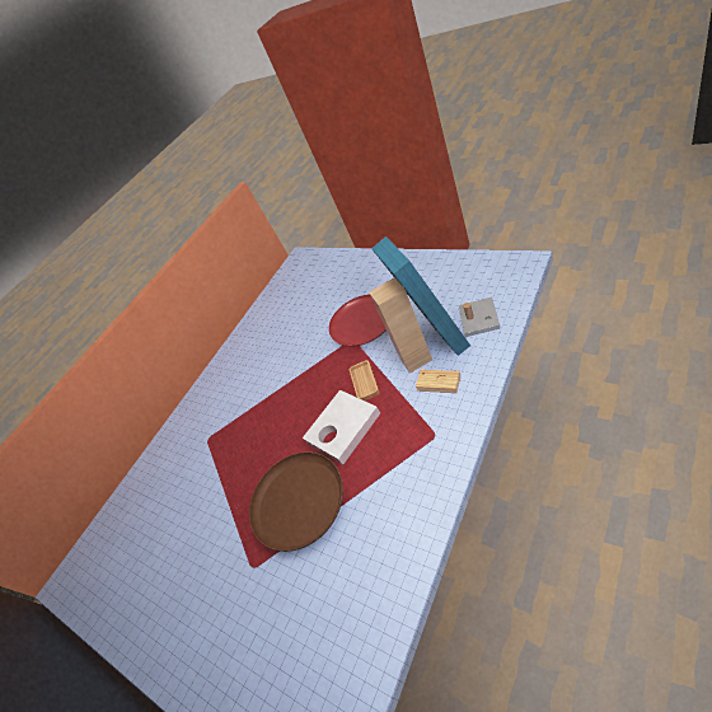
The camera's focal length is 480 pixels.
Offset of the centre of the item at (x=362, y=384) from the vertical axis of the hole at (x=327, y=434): 5in
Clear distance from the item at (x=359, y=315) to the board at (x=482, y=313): 5in
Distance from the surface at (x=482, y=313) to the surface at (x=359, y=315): 11in
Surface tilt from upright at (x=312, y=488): 90 degrees
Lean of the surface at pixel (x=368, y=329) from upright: 89 degrees
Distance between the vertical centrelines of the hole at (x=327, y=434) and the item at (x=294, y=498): 5in
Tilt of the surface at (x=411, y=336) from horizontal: 90 degrees
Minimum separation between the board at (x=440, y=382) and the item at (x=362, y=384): 3in
